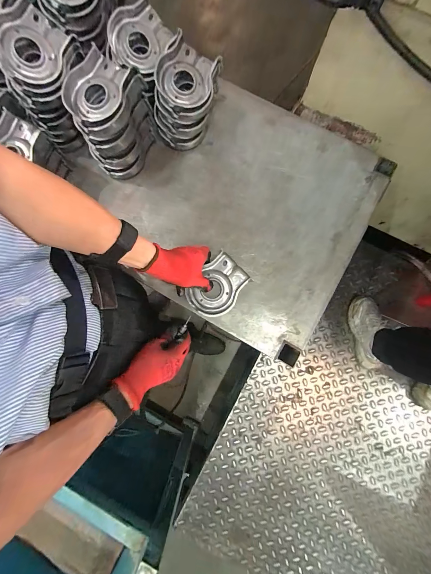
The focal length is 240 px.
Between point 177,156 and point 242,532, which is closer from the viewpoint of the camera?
point 177,156

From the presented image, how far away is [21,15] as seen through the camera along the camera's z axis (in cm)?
40.6

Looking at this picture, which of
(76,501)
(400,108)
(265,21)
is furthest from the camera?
(265,21)

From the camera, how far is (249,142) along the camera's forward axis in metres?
0.537

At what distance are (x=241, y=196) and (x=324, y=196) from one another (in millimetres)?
180

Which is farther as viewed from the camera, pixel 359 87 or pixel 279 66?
pixel 279 66

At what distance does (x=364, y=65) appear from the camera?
0.449 meters

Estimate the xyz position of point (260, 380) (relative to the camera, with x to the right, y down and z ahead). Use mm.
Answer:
(165, 348, 894)

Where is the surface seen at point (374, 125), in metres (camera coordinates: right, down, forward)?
(0.353, -0.359, 0.534)

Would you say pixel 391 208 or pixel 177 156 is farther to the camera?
pixel 391 208

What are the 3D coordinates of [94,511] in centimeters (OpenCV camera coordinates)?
(-27.3, 50.4, 54.0)

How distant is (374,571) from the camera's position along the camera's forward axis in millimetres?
781

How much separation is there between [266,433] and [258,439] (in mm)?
36

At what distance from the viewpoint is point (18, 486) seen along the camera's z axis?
0.895ft

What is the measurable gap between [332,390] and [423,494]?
0.435 meters

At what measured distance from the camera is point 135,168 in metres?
0.533

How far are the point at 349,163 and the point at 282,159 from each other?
0.148 metres

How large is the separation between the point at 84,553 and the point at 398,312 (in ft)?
5.138

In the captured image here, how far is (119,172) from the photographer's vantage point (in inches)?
20.34

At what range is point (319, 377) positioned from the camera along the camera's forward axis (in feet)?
2.914

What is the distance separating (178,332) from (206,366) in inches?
32.31

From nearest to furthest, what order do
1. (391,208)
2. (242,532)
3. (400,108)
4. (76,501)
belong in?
1. (400,108)
2. (76,501)
3. (391,208)
4. (242,532)

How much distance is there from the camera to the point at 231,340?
4.019 ft
